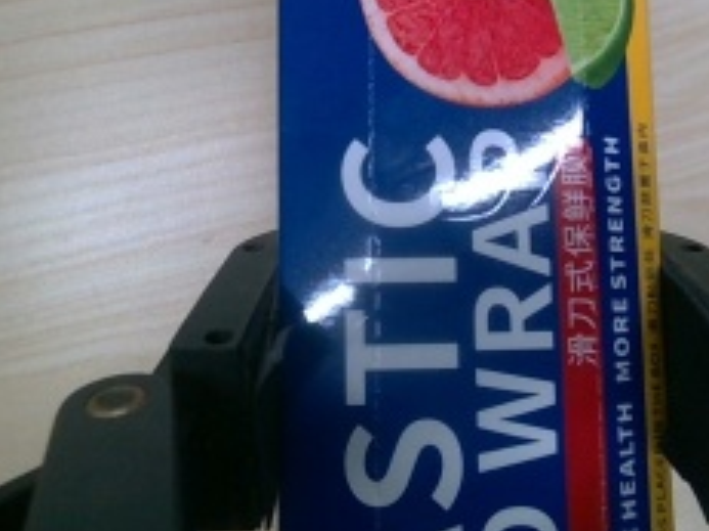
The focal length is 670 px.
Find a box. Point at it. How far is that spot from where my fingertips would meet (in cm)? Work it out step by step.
Where the fingertips would meet: pixel (456, 280), depth ≈ 11.4 cm
Box: pixel (477, 477), depth ≈ 8.3 cm
Ahead = object depth - fingertip depth = 8.3 - 11.4 = -3.1 cm
Right of the fingertips ≈ 0.0 cm
Down from the fingertips ≈ 2.3 cm
Total distance = √(ahead² + right² + down²) = √((-3.1)² + 0.0² + 2.3²) = 3.9 cm
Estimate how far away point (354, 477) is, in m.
0.08
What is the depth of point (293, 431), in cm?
8.3
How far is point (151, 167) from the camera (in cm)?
19.8
